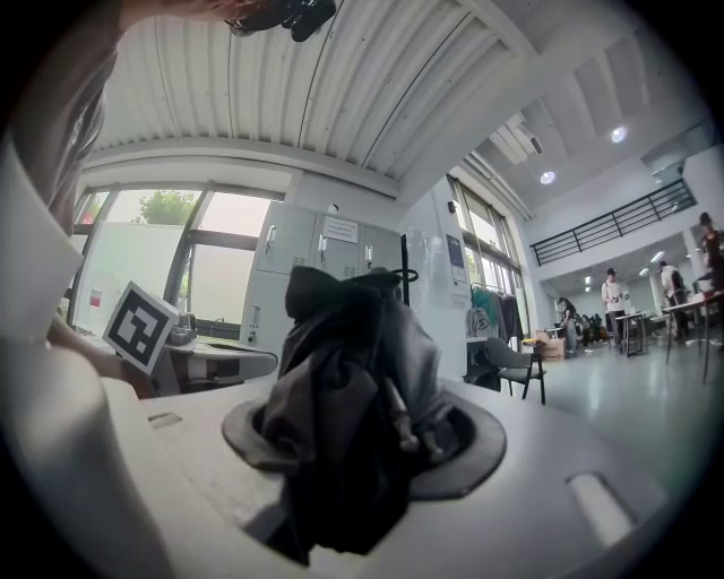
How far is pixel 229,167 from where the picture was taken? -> 49.0 inches.
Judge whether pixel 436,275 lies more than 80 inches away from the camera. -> No.
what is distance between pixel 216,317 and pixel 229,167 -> 58.0 inches.
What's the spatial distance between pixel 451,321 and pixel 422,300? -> 10.9 inches.
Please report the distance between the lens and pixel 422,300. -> 46.3 inches.
